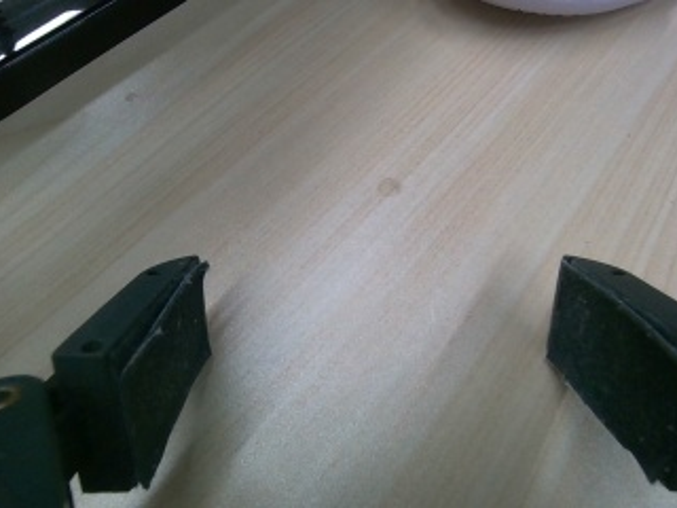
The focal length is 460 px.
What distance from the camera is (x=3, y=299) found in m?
0.109

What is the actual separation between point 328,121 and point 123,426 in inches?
4.05

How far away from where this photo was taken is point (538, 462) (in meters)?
0.094

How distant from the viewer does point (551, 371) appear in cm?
10.3

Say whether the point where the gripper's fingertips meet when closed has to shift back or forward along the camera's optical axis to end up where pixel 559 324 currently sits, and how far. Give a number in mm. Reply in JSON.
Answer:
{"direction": "back", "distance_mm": 26}

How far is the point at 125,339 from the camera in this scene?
0.063 metres

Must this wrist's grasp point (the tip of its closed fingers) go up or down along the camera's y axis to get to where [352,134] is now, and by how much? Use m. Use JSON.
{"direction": "up", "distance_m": 0.043}

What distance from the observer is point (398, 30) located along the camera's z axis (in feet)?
0.521

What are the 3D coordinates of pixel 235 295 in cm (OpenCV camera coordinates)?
(-2.5, 1.0, 11.1)

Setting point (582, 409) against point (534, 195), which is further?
point (534, 195)

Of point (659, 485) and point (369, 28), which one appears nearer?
point (659, 485)

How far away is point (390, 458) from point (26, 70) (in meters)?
0.147

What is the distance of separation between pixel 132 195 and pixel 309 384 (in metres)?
0.071

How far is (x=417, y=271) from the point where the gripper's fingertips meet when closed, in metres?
0.011

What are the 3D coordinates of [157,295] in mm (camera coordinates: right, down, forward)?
(-29, 7, 74)

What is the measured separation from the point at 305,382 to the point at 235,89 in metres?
0.094

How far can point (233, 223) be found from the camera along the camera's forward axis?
121 millimetres

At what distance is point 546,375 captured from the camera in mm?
102

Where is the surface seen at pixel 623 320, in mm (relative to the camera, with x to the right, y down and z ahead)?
(43, 10, 69)

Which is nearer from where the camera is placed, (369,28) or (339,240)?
(339,240)

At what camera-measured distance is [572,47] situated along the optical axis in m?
0.155

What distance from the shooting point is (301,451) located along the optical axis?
0.095m

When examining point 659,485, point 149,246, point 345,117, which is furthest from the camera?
point 345,117

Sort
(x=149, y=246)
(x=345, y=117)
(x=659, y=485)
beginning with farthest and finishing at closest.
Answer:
(x=345, y=117) > (x=149, y=246) > (x=659, y=485)

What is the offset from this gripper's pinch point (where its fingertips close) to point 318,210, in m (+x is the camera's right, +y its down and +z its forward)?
(-0.014, -0.019, 0.009)

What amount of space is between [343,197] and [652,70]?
114 millimetres

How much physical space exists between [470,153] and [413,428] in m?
0.078
